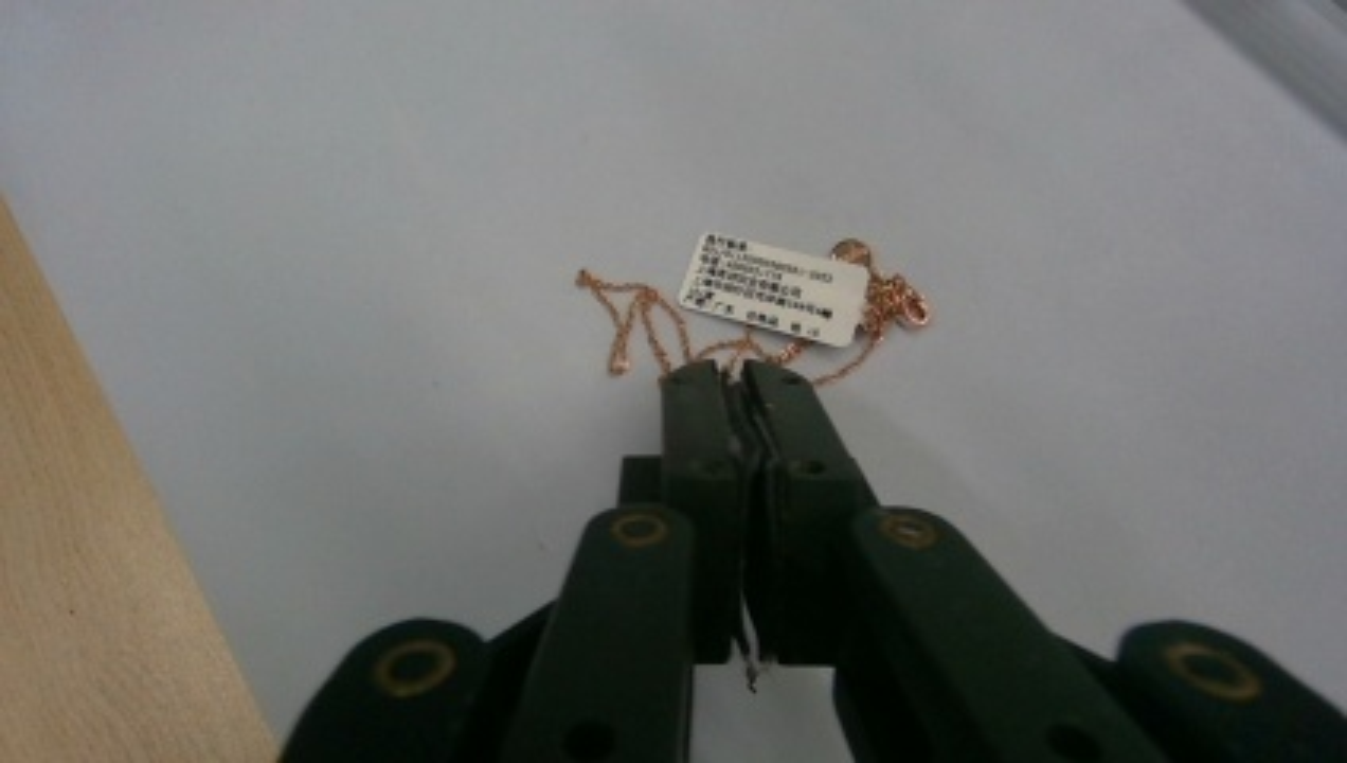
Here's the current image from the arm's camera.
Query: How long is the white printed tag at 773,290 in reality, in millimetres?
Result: Approx. 31 millimetres
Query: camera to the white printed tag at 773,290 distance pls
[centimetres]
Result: Approx. 12.0 centimetres
